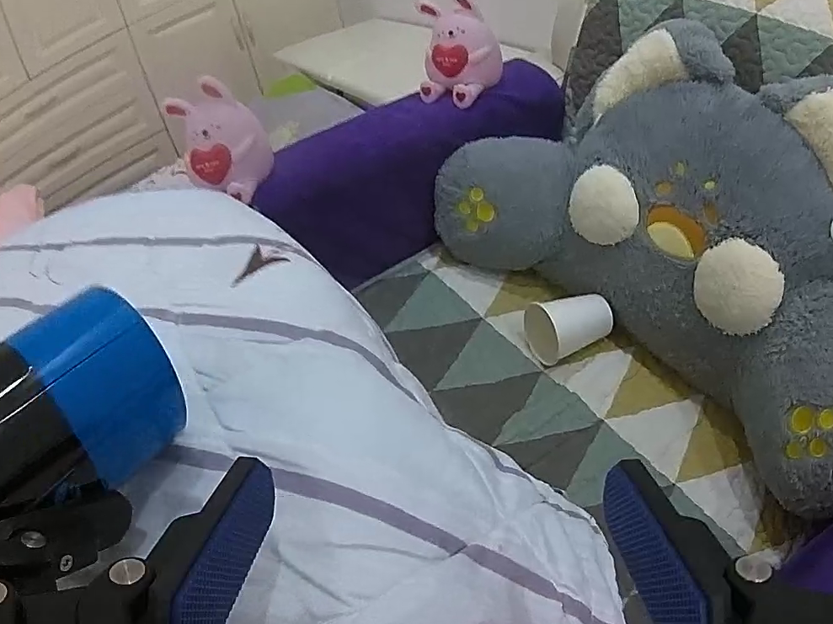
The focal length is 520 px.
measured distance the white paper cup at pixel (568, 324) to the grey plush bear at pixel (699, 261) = 0.161 meters
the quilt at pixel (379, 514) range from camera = 0.160 meters
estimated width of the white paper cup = 0.063 meters
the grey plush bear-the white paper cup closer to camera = The grey plush bear
